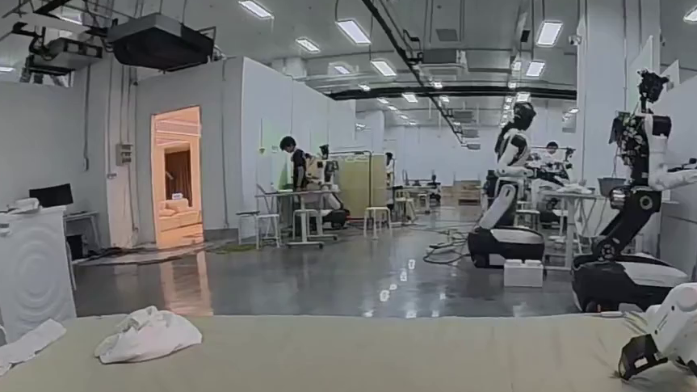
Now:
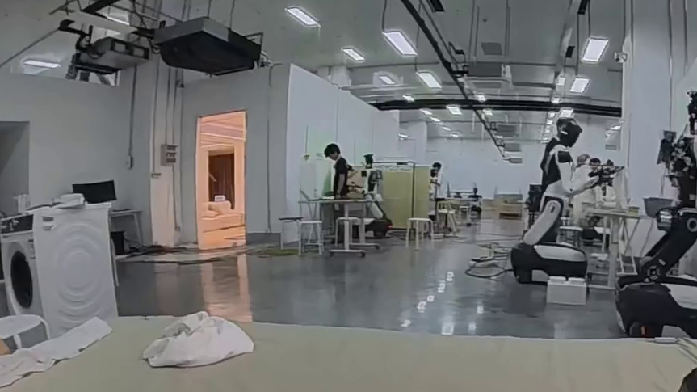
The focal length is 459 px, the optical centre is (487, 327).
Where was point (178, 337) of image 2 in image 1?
[127, 332]
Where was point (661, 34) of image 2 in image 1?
[615, 16]
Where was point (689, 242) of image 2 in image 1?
[642, 220]
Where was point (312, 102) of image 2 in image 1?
[267, 95]
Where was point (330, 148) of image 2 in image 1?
[286, 140]
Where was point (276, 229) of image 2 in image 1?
[233, 224]
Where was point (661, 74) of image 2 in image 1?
[615, 56]
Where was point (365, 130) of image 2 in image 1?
[321, 121]
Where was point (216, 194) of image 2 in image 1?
[173, 192]
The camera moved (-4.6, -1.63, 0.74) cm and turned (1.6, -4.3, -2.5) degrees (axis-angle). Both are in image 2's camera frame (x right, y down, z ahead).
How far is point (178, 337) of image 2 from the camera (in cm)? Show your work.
Same point in image 1: (127, 332)
Lens distortion: too large to triangulate
Depth by eye ≈ 81.9 cm
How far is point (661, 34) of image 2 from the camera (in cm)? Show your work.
Same point in image 1: (615, 16)
Lens distortion: too large to triangulate
Depth by eye ≈ 496.7 cm
